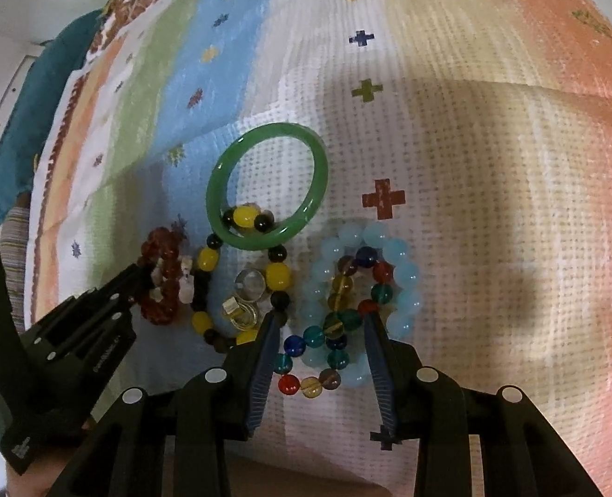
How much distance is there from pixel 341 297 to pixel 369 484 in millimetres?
103

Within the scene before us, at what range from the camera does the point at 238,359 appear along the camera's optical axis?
0.085 m

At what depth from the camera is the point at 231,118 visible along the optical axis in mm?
175

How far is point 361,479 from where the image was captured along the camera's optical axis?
11.1 cm

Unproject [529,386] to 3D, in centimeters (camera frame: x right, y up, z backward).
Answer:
(9.6, -6.0, -8.5)

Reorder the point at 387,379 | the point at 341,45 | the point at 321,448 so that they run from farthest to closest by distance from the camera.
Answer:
the point at 341,45 > the point at 321,448 > the point at 387,379

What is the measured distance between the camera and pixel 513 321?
0.311 ft

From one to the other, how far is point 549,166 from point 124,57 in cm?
55.1

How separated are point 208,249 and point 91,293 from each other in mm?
107

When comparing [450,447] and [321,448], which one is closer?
[450,447]

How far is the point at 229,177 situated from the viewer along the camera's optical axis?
167 mm

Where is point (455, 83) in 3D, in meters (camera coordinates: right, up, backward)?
(0.075, 0.086, -0.114)

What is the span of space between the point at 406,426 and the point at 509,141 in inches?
4.93

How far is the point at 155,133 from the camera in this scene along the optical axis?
0.220 meters

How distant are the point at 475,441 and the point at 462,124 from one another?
14.9 cm

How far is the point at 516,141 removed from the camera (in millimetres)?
100

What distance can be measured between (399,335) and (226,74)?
217 mm

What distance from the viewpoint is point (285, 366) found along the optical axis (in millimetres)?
126

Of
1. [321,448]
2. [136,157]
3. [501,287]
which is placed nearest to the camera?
[501,287]

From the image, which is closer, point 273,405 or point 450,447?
point 450,447

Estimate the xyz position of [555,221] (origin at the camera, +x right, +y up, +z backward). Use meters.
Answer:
(0.109, 0.013, -0.090)

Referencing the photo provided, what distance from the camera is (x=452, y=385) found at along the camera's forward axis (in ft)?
0.212
